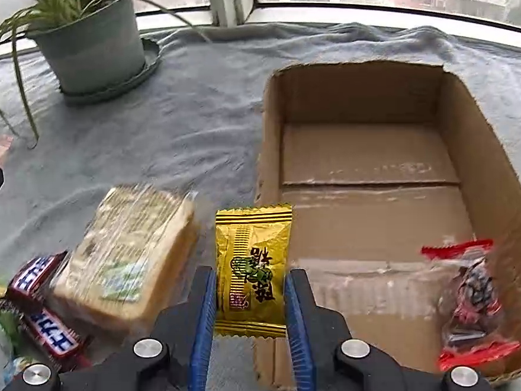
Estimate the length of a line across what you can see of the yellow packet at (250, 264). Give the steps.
Real span ≈ 4.6 cm
Opposite edges: (247, 336), (254, 206)
Span in the image = √((254 − 247)² + (336 − 206)²) = 130 px
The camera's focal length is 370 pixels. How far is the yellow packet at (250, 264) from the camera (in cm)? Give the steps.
Distance from the camera = focal length × real span / span in the image = 370 × 4.6 / 130 = 13.1 cm
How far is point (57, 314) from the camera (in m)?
0.229
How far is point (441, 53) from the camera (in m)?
0.405
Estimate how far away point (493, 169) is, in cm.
22.0
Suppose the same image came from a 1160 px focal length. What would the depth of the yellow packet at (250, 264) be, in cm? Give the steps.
Distance from the camera = focal length × real span / span in the image = 1160 × 4.6 / 130 = 41.0 cm
